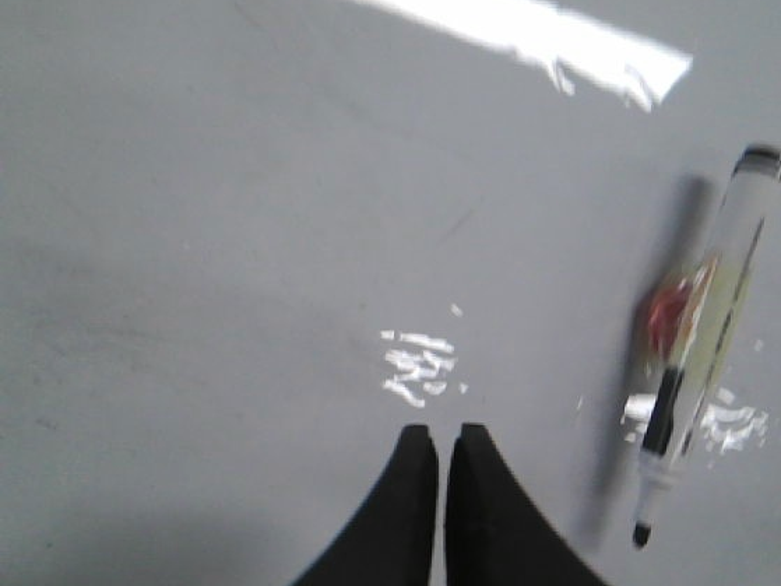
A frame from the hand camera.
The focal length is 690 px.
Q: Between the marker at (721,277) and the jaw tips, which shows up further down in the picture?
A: the jaw tips
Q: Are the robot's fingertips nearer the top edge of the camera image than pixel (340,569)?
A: yes
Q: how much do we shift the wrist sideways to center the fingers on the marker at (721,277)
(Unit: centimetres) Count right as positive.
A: 9.6
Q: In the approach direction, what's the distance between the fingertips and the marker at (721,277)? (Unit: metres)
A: 0.124
